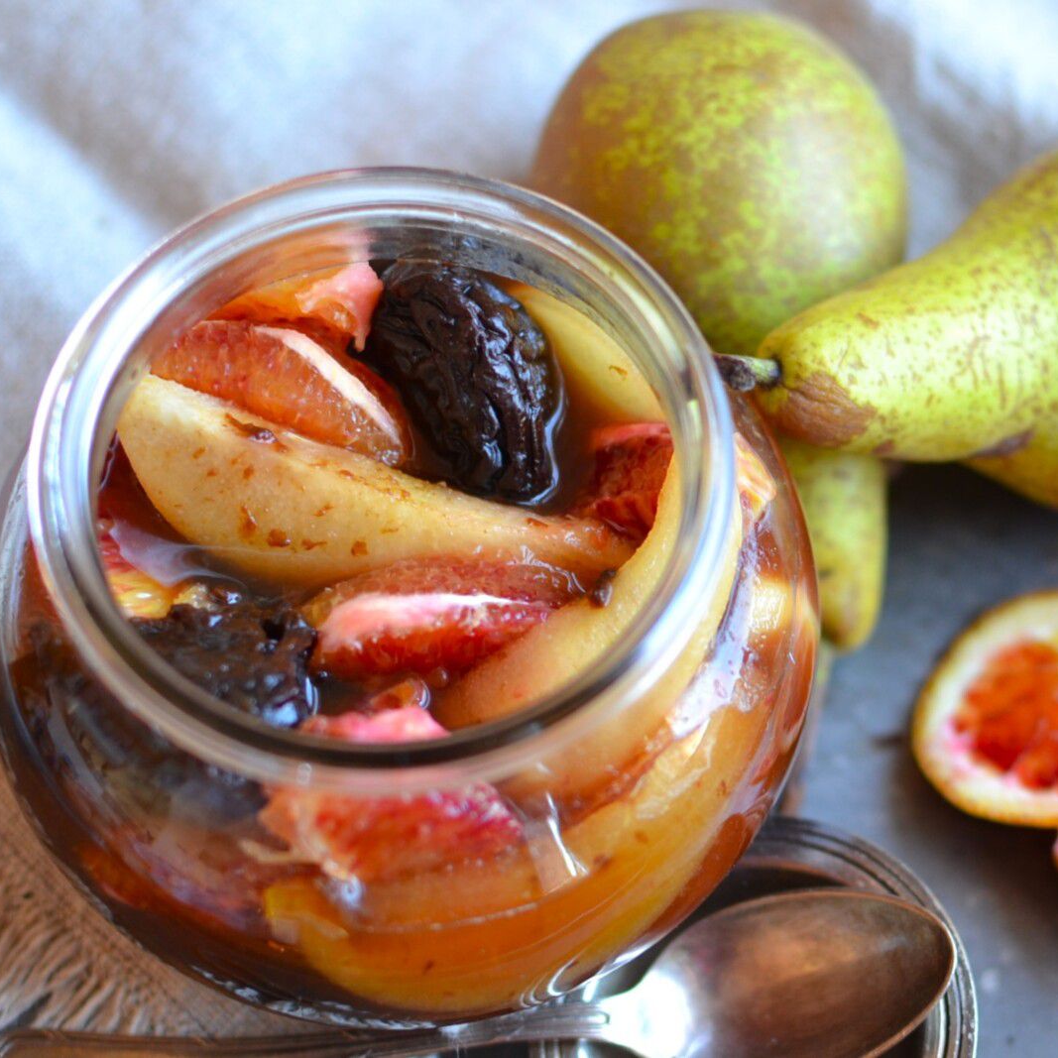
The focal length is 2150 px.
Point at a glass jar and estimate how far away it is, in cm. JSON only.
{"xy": [564, 761], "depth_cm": 28.7}
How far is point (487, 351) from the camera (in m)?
0.317
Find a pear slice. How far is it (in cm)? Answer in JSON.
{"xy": [322, 500], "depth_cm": 30.5}
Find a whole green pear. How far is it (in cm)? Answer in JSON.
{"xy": [749, 216], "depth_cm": 37.5}
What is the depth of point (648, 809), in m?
0.294
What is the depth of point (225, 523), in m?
0.307
